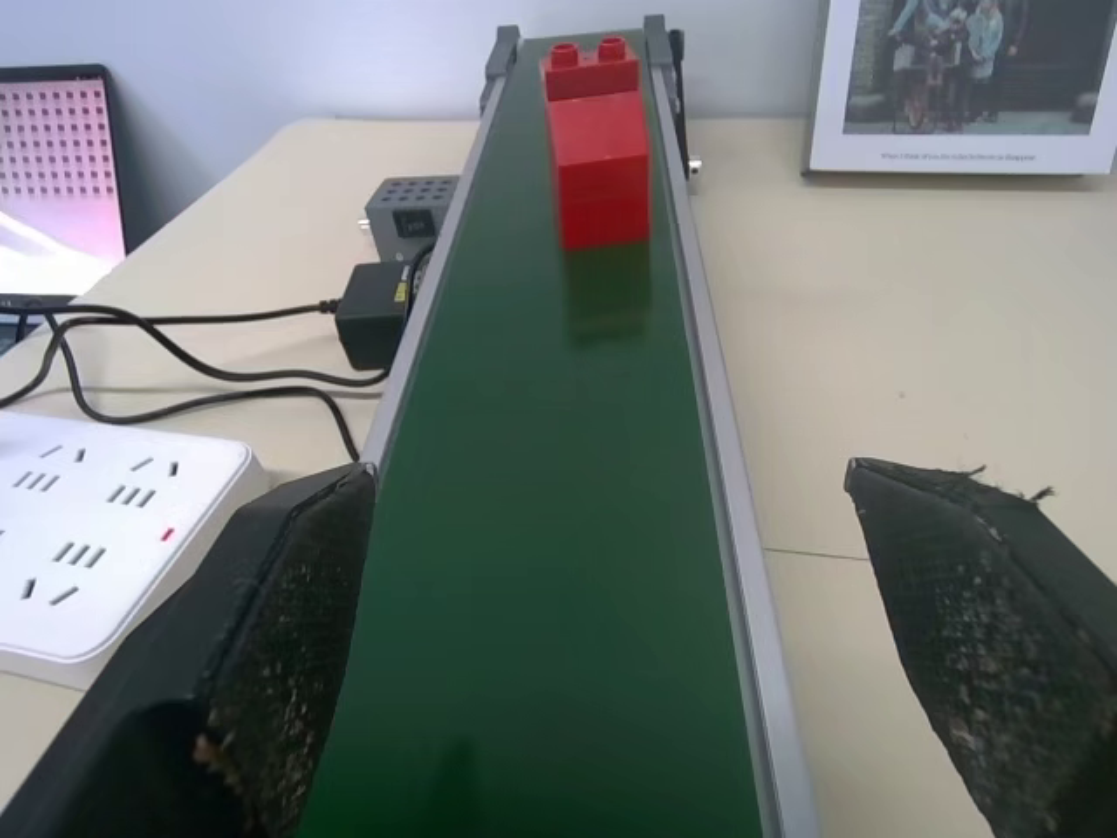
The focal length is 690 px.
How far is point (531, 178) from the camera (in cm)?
30.2
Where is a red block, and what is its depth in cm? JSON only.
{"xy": [576, 74], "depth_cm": 23.3}
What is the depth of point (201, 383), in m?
0.331
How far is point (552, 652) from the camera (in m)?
0.136
